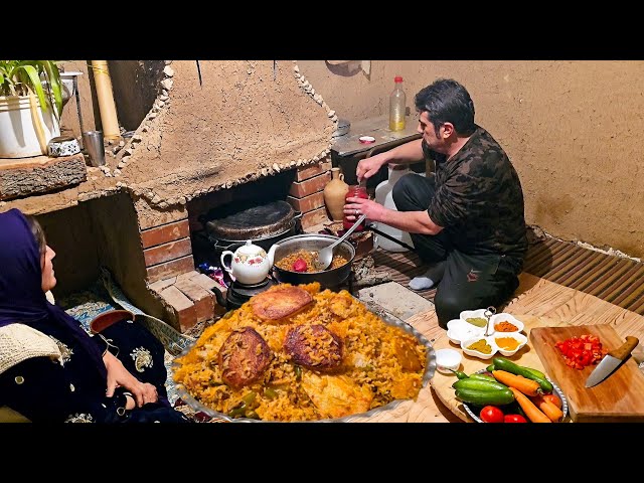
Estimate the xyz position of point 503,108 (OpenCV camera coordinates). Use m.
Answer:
(1.13, -0.83, 3.53)

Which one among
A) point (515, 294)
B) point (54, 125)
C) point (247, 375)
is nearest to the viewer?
point (247, 375)

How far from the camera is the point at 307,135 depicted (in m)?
3.53

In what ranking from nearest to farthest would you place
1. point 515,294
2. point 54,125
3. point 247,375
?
1. point 247,375
2. point 54,125
3. point 515,294

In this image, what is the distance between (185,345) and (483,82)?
2.35m

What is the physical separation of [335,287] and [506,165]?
111 cm

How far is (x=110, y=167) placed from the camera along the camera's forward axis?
114 inches

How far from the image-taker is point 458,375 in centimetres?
224

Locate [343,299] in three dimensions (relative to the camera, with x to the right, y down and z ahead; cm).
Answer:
(10, 26, 257)

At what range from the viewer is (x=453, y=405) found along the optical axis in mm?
2174

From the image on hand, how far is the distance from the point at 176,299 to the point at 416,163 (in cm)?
175

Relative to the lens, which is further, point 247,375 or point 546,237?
point 546,237

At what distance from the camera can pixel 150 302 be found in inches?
129

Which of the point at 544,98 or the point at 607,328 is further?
the point at 544,98

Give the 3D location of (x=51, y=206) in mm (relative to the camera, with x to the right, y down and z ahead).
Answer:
(-1292, -166, 2715)

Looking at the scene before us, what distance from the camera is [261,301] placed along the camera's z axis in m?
2.52

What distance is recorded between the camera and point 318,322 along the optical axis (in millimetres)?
2400

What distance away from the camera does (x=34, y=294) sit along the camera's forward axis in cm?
182

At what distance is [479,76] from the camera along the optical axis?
138 inches

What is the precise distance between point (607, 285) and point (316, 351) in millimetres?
1989

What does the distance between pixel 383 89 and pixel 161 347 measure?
2.42m

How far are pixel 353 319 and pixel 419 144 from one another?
1476mm

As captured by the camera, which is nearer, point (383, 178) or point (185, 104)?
point (185, 104)
